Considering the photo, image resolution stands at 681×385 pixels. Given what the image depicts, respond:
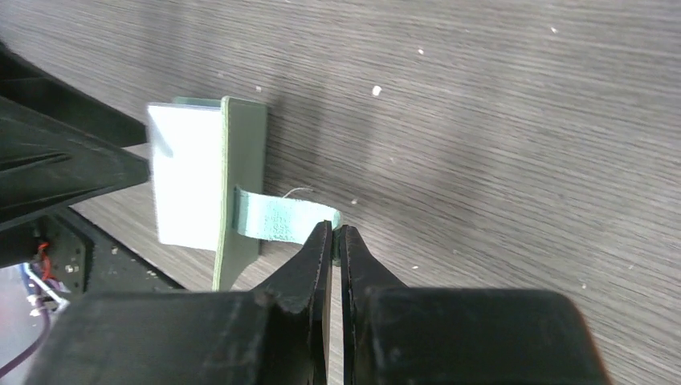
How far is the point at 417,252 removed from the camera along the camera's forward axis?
0.611 feet

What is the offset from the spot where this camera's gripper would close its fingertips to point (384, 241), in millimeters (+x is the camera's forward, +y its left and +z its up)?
(45, -26, -10)

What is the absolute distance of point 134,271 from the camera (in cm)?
31.7

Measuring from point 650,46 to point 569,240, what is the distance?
0.081 m

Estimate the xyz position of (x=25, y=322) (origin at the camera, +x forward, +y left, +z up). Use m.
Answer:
(0.449, 0.414, -0.169)

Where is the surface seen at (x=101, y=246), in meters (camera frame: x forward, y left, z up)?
(0.338, 0.237, -0.052)

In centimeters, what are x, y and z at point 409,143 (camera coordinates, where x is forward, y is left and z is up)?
(18.0, -3.5, 2.6)

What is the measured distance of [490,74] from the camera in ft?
0.516

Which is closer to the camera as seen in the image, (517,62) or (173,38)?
(517,62)

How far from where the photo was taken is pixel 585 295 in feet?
0.501

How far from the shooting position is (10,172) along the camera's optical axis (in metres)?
0.154

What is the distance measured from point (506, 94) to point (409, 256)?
9.3 cm

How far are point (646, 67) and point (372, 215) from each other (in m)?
0.133

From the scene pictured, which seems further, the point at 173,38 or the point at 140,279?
the point at 140,279

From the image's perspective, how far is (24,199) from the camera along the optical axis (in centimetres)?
16.5

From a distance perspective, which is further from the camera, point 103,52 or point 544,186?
point 103,52

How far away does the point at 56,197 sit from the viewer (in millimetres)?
170

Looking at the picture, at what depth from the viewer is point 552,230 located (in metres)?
0.155

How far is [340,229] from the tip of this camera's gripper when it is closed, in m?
0.016

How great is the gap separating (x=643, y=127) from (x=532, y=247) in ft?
0.212

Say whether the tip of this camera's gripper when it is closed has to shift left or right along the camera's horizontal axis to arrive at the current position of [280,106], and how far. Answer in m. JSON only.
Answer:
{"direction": "left", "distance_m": 0.035}

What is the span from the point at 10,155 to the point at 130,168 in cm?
4.7

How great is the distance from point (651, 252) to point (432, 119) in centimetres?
10.6

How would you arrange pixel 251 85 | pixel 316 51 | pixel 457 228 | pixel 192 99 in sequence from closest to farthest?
1. pixel 457 228
2. pixel 316 51
3. pixel 251 85
4. pixel 192 99

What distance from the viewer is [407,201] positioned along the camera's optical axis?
185 millimetres

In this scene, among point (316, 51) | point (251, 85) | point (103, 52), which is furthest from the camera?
point (103, 52)

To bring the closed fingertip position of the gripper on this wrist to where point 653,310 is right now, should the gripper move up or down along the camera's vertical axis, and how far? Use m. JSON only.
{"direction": "down", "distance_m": 0.031}
